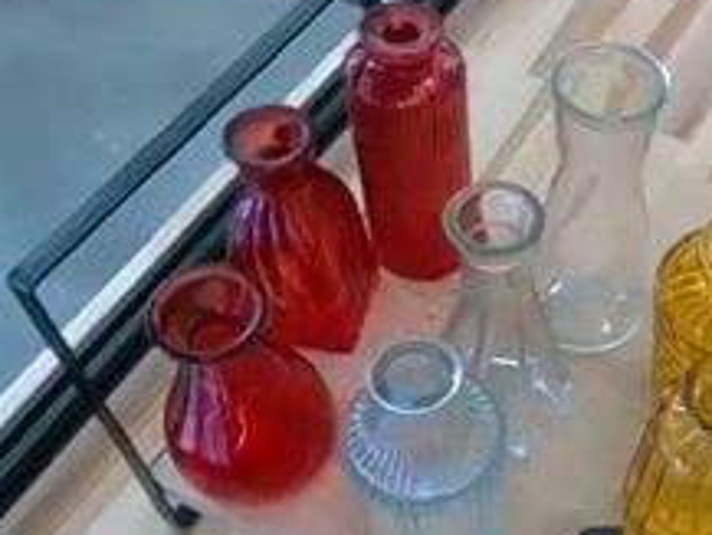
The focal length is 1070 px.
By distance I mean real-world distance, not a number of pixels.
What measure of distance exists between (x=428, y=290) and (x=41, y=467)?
0.199 meters

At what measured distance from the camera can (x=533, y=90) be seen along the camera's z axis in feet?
2.223

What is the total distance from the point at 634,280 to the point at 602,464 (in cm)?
8.7

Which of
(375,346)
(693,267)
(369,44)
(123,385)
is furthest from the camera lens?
(123,385)

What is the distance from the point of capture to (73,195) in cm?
188.0

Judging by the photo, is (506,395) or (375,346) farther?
(375,346)

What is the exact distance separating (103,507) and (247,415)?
136 mm

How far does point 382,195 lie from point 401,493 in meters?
0.171

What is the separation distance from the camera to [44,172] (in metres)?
1.917

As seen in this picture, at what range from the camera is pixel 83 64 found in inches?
81.74

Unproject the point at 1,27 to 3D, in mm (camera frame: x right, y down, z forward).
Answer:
(-596, -411, 2149)

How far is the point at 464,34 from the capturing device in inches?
28.17

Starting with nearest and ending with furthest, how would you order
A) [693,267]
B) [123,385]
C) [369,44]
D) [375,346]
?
[693,267], [369,44], [375,346], [123,385]

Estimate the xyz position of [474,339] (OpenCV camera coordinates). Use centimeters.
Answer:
(4.8, 2.9, 43.6)

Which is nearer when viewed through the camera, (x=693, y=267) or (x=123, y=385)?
(x=693, y=267)

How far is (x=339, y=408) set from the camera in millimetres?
501

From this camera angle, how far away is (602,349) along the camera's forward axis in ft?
1.627

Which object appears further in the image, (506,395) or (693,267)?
(506,395)

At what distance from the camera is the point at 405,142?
0.468 m

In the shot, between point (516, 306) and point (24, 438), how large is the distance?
256 mm

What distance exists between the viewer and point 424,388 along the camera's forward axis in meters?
0.350

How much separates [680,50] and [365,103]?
31.6 cm

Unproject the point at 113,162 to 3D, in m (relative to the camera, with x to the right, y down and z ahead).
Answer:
(-0.375, -0.163, 1.915)
